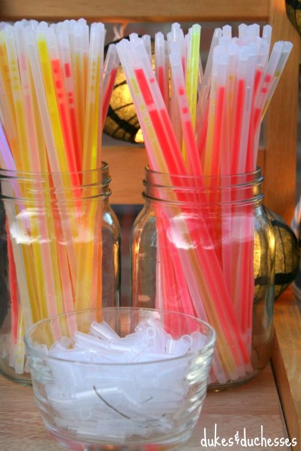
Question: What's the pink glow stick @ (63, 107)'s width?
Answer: Best guess: 0.005m.

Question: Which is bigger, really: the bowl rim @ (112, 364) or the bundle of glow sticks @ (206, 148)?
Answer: Looks like the bundle of glow sticks.

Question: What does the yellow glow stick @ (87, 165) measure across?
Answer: roughly 0.004m

